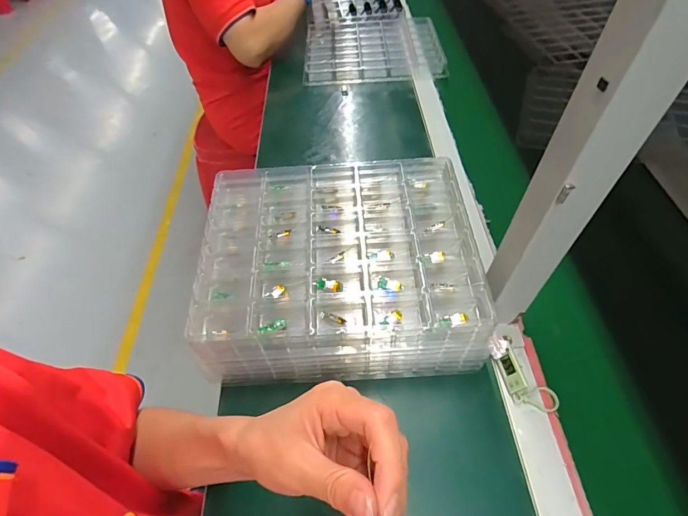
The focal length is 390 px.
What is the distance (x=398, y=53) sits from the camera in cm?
83.5

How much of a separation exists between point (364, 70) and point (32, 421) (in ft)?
2.578

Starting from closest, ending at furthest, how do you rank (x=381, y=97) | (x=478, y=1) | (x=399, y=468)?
(x=399, y=468) → (x=381, y=97) → (x=478, y=1)

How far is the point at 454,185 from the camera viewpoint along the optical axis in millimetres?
462

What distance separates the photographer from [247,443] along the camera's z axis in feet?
0.746

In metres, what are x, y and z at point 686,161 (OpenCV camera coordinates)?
(0.540, -0.152, 0.628)

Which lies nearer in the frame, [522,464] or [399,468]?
[399,468]

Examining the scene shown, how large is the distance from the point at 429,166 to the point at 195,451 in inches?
15.67

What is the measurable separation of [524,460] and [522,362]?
4.13 inches

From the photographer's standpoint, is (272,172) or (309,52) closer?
(272,172)

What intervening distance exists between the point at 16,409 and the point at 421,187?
0.423 m

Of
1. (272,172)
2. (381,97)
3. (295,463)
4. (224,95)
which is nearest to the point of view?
(295,463)

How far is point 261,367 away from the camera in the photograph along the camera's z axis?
0.388 m

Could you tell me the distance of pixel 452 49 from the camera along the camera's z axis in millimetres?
1214

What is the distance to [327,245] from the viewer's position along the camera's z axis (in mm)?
439

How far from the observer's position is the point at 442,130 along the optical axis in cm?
69.2

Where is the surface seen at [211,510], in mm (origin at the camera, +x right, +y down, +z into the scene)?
(-123, 234, 350)

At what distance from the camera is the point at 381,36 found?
0.882 m

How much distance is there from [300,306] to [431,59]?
0.662 meters

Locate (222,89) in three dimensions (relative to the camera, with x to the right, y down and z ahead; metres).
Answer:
(-0.292, -0.405, 0.952)

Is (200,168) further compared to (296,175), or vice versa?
(200,168)

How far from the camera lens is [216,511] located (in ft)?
1.146

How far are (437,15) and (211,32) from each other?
2.291 ft
